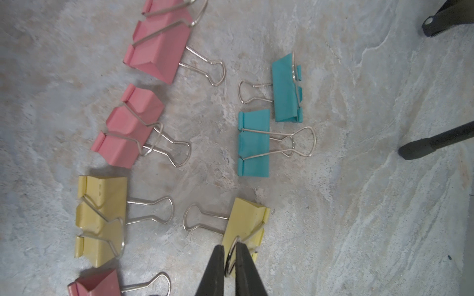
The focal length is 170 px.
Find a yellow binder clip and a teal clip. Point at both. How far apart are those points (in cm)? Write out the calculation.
Yellow binder clip: pixel (247, 219), depth ≈ 12.8 cm
Teal clip: pixel (254, 121), depth ≈ 13.7 cm
Gap in the image plane ≈ 7.2 cm
Depth gap = 13.7 - 12.8 = 0.9 cm
Straight-line distance = √(gap in the image plane² + depth gap²) = √(7.2² + 0.9²) = 7.3 cm
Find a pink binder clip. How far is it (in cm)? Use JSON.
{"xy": [153, 54], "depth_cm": 10.7}
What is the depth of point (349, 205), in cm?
18.1
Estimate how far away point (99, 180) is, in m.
0.102
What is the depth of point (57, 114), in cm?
11.3
